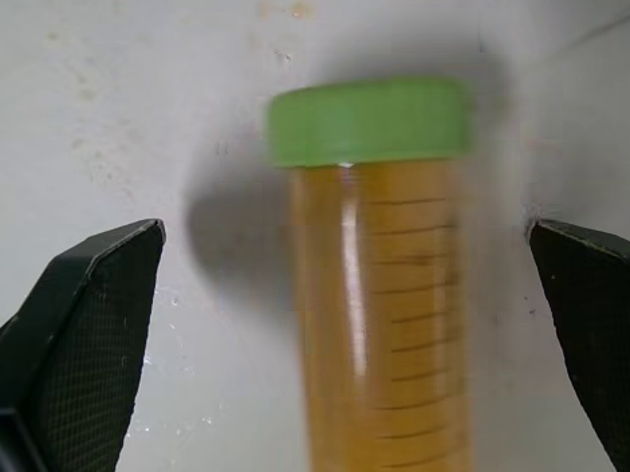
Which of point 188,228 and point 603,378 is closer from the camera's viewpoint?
point 603,378

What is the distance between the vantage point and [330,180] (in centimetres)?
8.1

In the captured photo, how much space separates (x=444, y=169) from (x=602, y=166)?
0.125 ft

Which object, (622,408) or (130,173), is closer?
(622,408)

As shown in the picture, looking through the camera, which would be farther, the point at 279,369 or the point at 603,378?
the point at 279,369

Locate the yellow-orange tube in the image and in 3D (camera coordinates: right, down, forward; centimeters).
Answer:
(380, 326), at (1.0, 1.4, 8.4)

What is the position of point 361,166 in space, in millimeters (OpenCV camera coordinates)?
(7, -11, 81)

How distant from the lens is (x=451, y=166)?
84 millimetres

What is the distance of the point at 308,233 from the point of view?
0.278 ft

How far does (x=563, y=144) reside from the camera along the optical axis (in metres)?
0.100

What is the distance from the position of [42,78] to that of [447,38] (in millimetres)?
83

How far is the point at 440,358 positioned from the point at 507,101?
50 millimetres

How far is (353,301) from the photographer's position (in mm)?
84

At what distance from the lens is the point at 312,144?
80 millimetres

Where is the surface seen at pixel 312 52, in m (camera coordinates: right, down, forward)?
(-0.001, -0.036, 0.103)

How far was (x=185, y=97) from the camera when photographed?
0.347 ft

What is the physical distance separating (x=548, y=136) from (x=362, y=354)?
55 millimetres

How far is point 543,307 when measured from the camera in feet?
0.339
